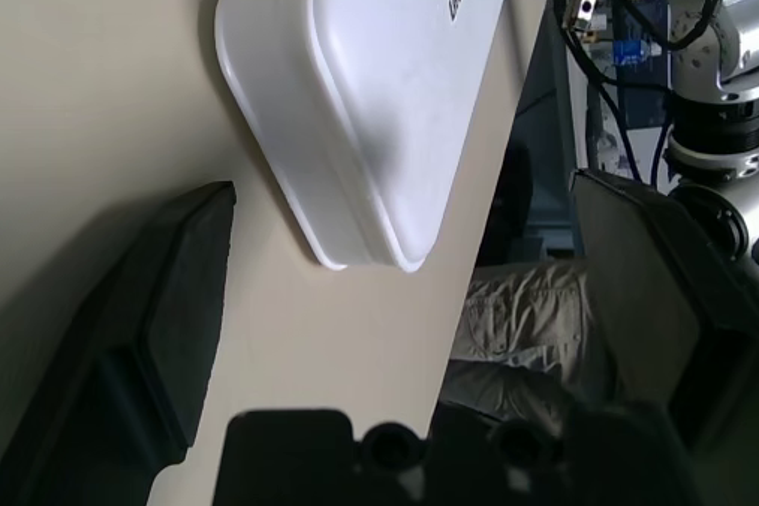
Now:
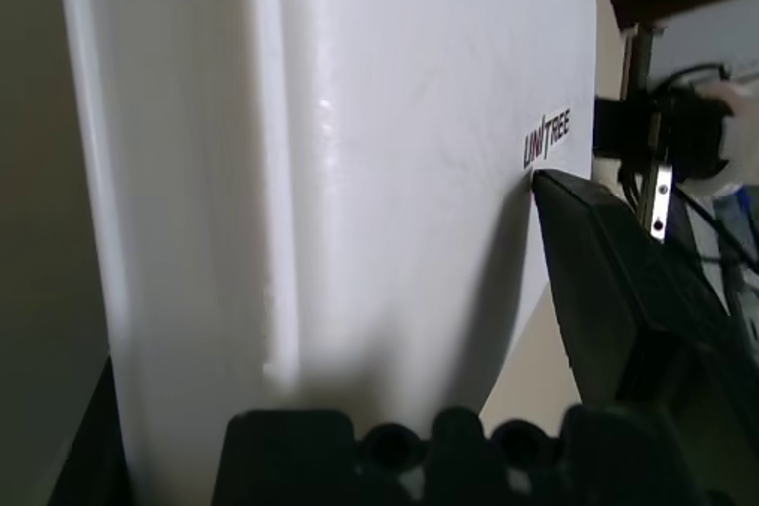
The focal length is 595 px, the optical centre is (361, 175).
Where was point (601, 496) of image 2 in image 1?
on the gripper
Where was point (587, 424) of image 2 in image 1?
on the gripper
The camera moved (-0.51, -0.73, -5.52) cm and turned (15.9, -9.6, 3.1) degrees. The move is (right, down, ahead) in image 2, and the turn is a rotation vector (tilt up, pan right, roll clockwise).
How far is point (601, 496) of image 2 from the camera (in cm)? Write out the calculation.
Match in image 1: it moves with the camera, so can't triangulate
Depth ≈ 5.7 cm
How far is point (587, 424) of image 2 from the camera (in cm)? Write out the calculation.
Match in image 1: it moves with the camera, so can't triangulate
Depth ≈ 6.4 cm
